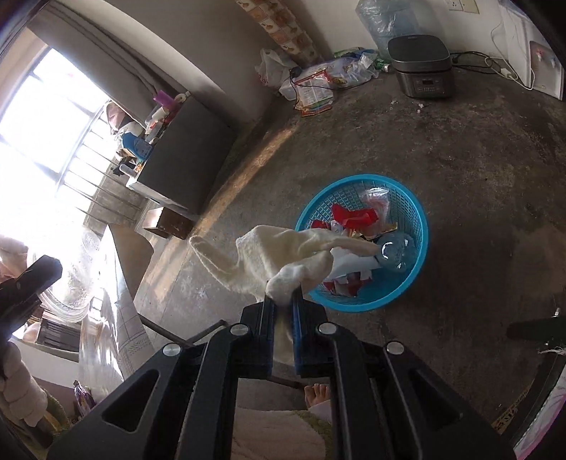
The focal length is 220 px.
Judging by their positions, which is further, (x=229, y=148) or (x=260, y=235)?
(x=229, y=148)

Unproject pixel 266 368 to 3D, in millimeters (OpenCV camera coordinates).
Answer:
(-6, 48, 65)

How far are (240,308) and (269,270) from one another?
671mm

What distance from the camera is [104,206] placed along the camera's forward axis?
1.775 metres

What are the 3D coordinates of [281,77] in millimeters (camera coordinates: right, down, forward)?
(-8, -902, 1076)

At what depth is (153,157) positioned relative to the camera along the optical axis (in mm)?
907

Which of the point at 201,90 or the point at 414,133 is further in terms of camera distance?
the point at 201,90

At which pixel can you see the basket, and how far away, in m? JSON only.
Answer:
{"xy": [355, 308], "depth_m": 0.314}

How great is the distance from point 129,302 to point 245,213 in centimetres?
70.3

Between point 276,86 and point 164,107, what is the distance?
0.657 m

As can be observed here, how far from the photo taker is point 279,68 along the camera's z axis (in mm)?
1046

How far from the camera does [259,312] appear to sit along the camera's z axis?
0.308 feet

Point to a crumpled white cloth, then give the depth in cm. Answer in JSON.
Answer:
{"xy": [280, 253], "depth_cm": 14.2}

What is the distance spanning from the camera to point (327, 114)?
0.884 meters

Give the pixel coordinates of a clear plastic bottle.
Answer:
[396, 253]

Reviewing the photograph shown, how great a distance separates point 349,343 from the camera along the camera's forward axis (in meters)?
0.069

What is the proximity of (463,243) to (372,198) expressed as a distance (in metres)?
0.283

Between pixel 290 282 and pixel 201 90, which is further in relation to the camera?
pixel 201 90

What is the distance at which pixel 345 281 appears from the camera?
0.406 m

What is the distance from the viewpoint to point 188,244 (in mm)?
1120
